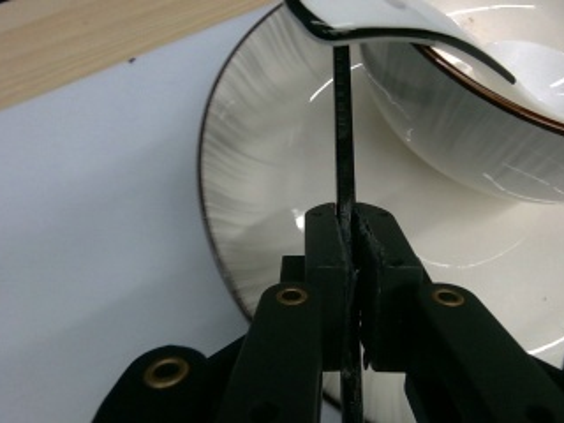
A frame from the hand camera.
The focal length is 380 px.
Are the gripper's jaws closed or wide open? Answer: The gripper's jaws are closed together around a thin dark piece.
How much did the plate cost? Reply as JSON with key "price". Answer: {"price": "can't tell from the photo"}
Can you tell me whether the surface at (453, 203) or the bowl at pixel (483, 150) is closer to the camera? Answer: the bowl at pixel (483, 150)
I want to know how far the white saucer at pixel (274, 177) is from the white spoon at pixel (547, 83). Give it in millimeters. Don't use digits. Answer: one hundred five millimetres
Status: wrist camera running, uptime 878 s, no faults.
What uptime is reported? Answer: 878 s
What's the camera depth reading for the white saucer at pixel (274, 177)? Give it in millimeters. Don't use digits. Answer: one hundred forty-four millimetres
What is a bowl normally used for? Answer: A bowl is normally used for holding or serving food such as soup or rice.
